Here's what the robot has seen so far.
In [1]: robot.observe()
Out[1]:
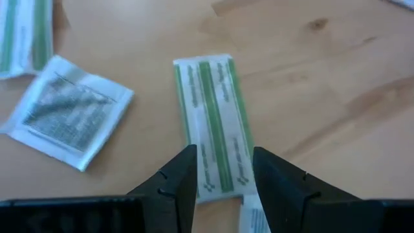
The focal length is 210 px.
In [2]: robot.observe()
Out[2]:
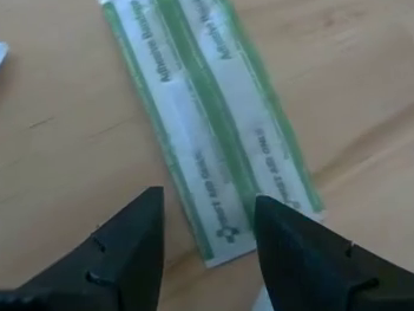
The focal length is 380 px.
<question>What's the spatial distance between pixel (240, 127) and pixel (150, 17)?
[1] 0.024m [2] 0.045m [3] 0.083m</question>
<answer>2</answer>
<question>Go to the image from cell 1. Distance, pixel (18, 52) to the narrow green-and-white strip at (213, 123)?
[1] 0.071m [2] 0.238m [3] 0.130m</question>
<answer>3</answer>
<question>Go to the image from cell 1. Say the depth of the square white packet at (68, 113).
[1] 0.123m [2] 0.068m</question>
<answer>1</answer>
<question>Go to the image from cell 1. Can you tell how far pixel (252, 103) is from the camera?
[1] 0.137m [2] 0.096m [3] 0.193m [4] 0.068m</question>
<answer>1</answer>
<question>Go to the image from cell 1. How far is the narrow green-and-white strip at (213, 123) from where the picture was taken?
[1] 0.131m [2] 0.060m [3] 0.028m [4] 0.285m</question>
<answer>1</answer>
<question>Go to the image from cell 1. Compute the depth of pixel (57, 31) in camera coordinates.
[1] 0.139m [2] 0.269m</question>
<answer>1</answer>
